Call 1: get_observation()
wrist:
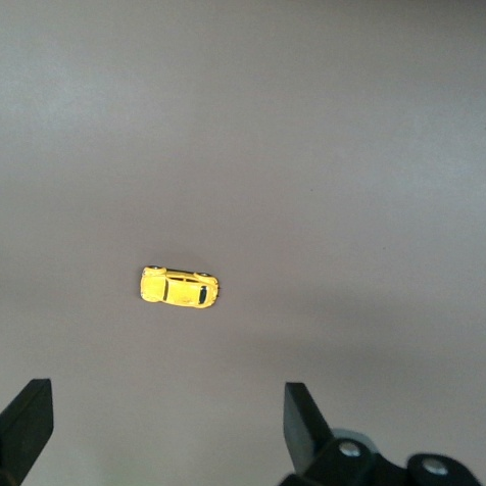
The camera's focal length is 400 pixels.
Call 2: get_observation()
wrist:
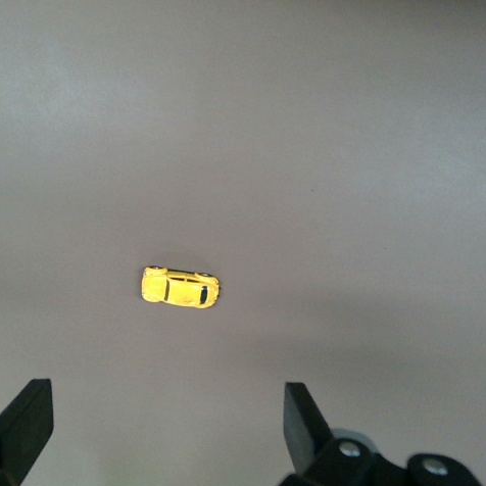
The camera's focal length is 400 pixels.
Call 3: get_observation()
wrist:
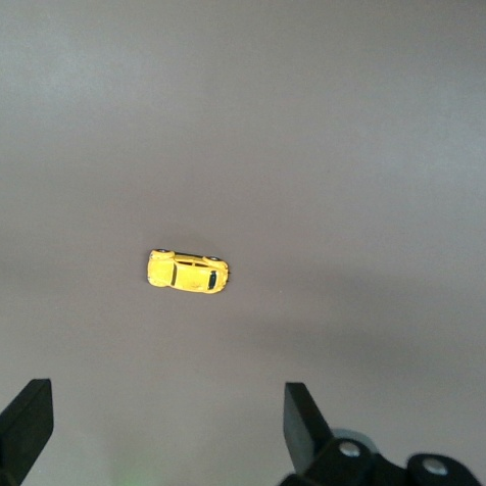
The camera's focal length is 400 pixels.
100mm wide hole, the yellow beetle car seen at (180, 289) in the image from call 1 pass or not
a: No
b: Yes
b

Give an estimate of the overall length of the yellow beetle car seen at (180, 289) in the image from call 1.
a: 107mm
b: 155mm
a

